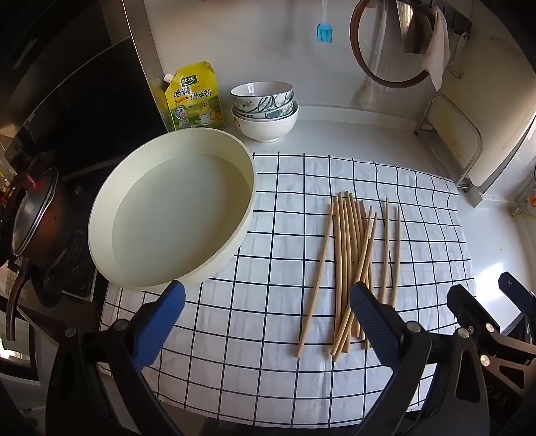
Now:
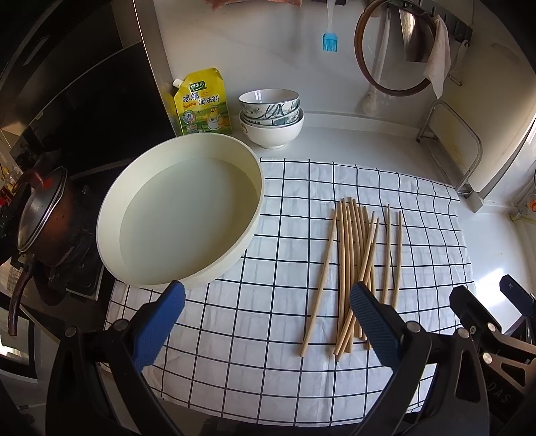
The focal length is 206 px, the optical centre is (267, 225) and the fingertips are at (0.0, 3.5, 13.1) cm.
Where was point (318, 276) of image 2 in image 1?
[314, 274]
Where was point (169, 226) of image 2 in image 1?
[161, 224]
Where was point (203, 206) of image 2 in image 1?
[195, 203]
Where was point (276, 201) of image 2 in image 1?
[270, 196]
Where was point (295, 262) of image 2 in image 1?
[290, 259]
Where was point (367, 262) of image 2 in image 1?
[365, 258]
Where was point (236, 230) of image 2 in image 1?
[228, 228]
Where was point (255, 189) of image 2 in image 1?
[247, 185]
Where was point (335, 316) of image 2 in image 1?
[331, 315]
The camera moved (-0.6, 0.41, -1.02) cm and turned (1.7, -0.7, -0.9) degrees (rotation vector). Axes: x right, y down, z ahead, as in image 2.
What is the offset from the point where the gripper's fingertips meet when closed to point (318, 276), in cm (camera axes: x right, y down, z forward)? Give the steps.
Same point in image 1: (314, 274)
Lens distortion: small
Without the rotation = (314, 274) rotated by (-1.7, 0.7, 0.9) degrees = (316, 281)
Parallax in y = 281 − 276 = 5 px, too small to triangulate
Depth ≈ 28.3 cm
Right of the camera ≈ 7.3 cm
Down from the camera ≈ 7.4 cm
From the fingertips = (right, down, depth) − fingertips = (7.3, 7.4, 28.3) − (0.0, 3.5, 13.1) = (7.3, 3.9, 15.2) cm
Between the fingers? no
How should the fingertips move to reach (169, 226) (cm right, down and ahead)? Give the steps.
Same point in image 1: (161, 224)
Lens distortion: small
Without the rotation = (161, 224) rotated by (-1.7, 0.7, 0.9) degrees = (164, 228)
Parallax in x = 164 − 169 = -5 px, too small to triangulate
Depth ≈ 31.1 cm
Right of the camera ≈ -16.1 cm
Down from the camera ≈ 0.2 cm
From the fingertips = (right, down, depth) − fingertips = (-16.1, 0.2, 31.1) − (0.0, 3.5, 13.1) = (-16.1, -3.3, 18.0) cm
Between the fingers? no
